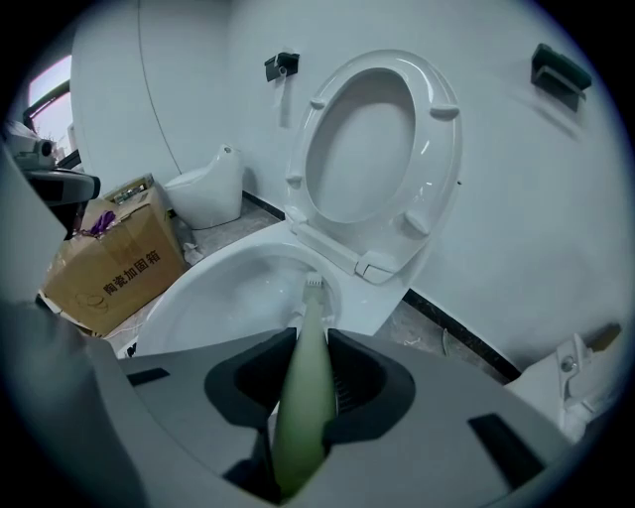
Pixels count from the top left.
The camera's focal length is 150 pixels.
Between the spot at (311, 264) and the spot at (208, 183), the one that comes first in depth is the spot at (311, 264).
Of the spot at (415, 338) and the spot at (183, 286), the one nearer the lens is the spot at (183, 286).
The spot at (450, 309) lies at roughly 53.4cm from the camera.
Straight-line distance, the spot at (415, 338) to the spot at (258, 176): 158.1cm.
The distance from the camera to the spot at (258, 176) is 118.8cm.
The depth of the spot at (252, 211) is 133.6cm.
